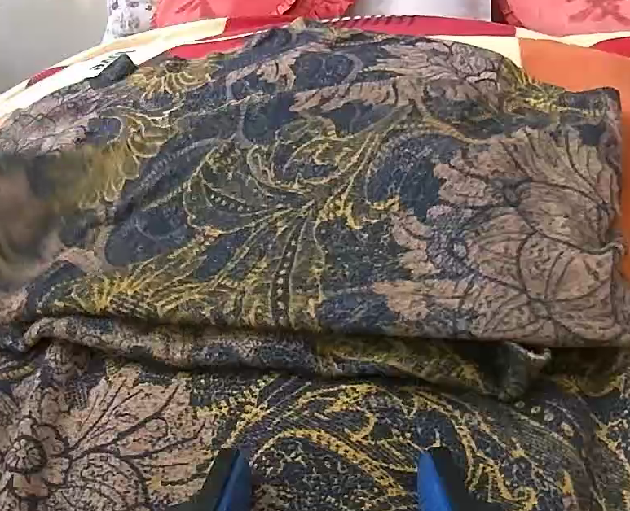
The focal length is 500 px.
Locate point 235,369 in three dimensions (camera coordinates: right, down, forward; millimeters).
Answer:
(-25, 36, 154)

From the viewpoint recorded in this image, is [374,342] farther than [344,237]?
No

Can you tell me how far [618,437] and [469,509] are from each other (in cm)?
6.3

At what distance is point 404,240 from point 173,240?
9.5 centimetres

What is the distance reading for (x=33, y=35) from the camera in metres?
1.379

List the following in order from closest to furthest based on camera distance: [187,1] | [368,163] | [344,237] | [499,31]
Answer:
[344,237]
[368,163]
[499,31]
[187,1]

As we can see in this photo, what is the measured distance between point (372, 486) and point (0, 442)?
122mm

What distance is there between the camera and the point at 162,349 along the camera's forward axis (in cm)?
16.0

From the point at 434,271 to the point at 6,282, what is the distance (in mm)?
187

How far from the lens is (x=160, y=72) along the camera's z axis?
31.4cm

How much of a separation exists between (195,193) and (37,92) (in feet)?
1.108

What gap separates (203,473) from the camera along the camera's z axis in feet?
0.406

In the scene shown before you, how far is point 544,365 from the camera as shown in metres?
0.125

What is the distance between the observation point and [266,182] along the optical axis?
8.35 inches

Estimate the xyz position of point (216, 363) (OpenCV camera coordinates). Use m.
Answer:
(-0.031, 0.033, 0.153)

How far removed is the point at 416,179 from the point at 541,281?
6.4 centimetres

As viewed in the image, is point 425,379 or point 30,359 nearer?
point 425,379

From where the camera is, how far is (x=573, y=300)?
0.434ft

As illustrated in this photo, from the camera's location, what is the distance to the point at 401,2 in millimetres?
704

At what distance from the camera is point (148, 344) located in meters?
0.162

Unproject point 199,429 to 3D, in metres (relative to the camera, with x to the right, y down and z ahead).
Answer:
(-0.034, 0.050, 0.136)

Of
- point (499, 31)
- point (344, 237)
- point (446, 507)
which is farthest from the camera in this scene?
point (499, 31)

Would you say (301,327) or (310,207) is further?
(310,207)
